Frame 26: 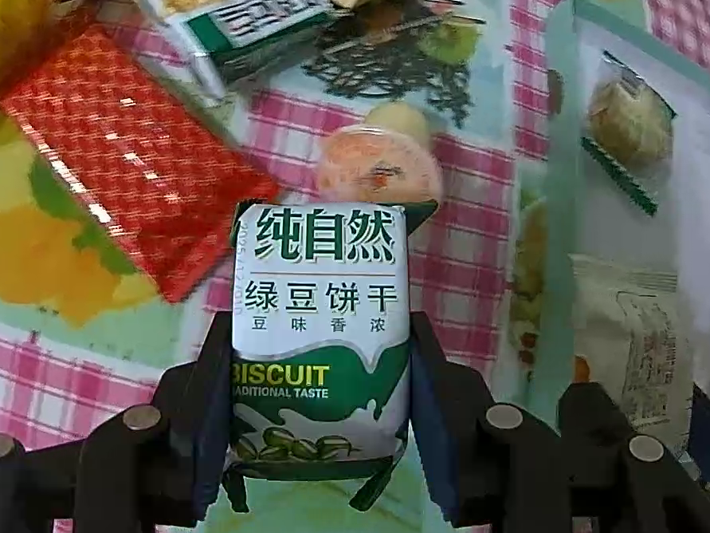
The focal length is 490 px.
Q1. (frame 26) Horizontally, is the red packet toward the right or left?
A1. left

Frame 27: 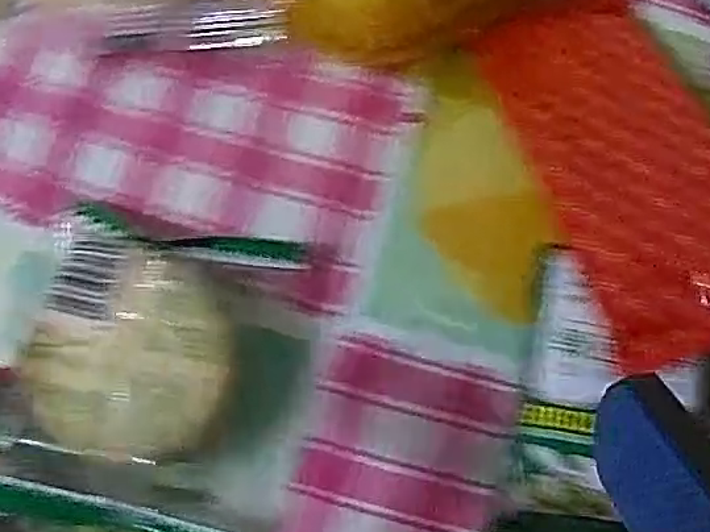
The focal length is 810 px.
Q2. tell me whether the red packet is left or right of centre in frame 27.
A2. right

